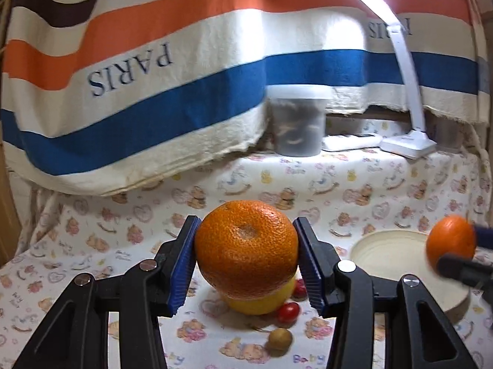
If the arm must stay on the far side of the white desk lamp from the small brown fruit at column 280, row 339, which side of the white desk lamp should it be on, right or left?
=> right
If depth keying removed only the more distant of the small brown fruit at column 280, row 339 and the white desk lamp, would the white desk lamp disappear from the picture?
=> yes
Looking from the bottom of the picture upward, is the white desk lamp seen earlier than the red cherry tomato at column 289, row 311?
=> no
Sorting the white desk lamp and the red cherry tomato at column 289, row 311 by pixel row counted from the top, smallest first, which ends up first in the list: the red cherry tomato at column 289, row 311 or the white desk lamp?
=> the white desk lamp
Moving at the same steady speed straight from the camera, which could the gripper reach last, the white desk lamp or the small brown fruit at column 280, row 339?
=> the white desk lamp
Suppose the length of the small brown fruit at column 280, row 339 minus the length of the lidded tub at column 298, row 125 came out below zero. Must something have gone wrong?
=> no
